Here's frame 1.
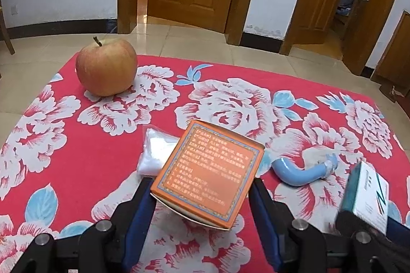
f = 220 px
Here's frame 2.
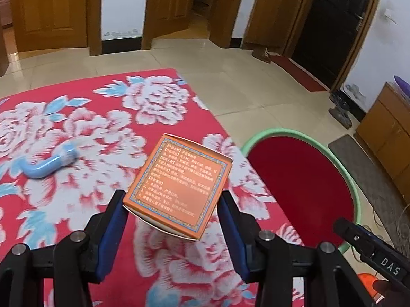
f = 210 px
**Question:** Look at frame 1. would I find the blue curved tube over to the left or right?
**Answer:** right

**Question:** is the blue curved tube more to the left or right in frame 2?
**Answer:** left

